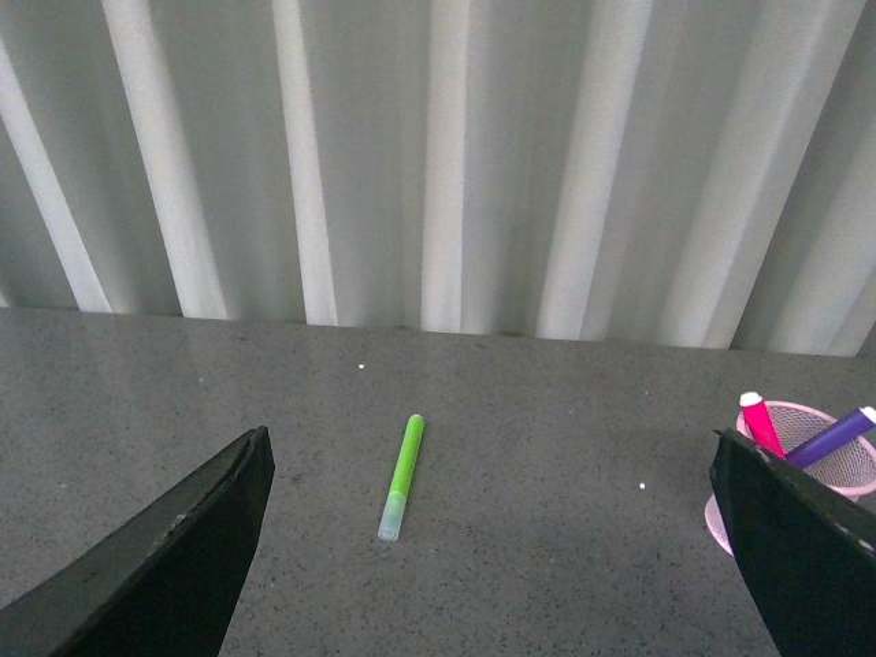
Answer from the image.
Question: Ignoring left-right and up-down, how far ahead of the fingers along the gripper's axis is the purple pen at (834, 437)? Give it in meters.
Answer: Along where the gripper points, the separation between its tips and the purple pen at (834, 437) is 0.199 m.

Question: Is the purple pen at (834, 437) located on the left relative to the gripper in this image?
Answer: No.

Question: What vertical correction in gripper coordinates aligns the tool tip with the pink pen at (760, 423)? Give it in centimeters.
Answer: In the end effector's frame, the vertical correction needed to align with the pink pen at (760, 423) is 17.0 cm down.

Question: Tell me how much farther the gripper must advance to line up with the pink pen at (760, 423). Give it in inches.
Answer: Depth-wise, along the approach, the pink pen at (760, 423) lies in front of the fingers by 8.5 in.

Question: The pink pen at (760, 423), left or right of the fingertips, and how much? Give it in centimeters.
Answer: Measured left/right from the fingertips, the pink pen at (760, 423) sits 21.5 cm right.

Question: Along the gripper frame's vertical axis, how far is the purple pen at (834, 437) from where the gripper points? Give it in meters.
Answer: For the arm to point straight at the purple pen at (834, 437), its up/down shift in gripper coordinates is 0.167 m down.

